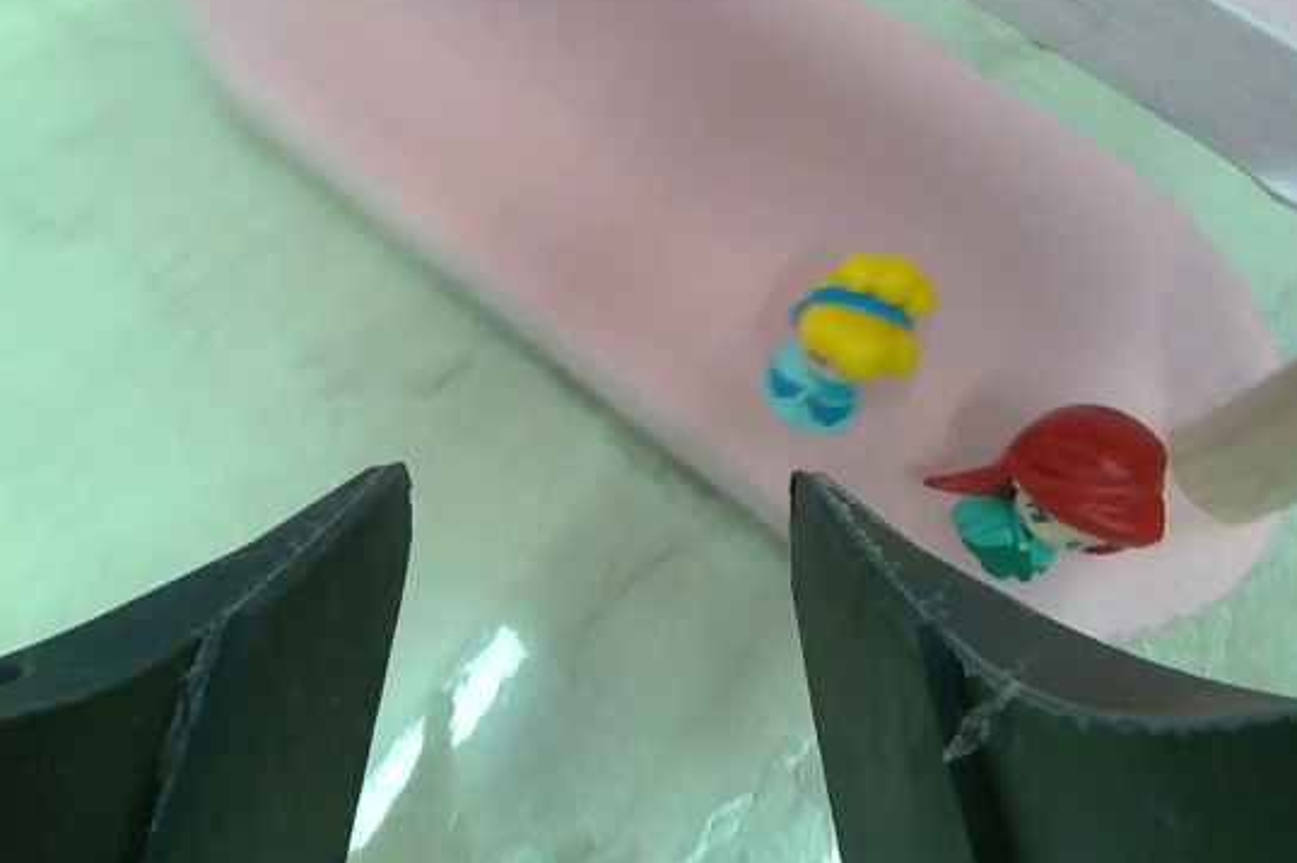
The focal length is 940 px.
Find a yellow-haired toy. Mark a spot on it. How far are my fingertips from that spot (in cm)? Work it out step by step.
Where the fingertips would meet: pixel (597, 493), depth ≈ 14.8 cm
Yellow-haired toy: pixel (857, 324), depth ≈ 21.2 cm
Ahead = object depth - fingertip depth = 21.2 - 14.8 = 6.4 cm
Right of the fingertips ≈ 5.5 cm
Down from the fingertips ≈ -2.8 cm
Total distance = √(ahead² + right² + down²) = √(6.4² + 5.5² + (-2.8)²) = 8.9 cm
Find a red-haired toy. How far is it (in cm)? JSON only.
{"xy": [1076, 485], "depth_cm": 20.0}
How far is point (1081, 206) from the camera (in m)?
0.301
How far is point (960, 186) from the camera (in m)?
0.298
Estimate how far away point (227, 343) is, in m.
0.268
